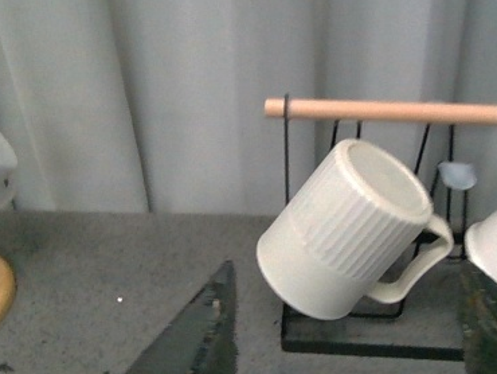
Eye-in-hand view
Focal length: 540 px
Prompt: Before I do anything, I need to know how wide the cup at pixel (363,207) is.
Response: ~0.116 metres

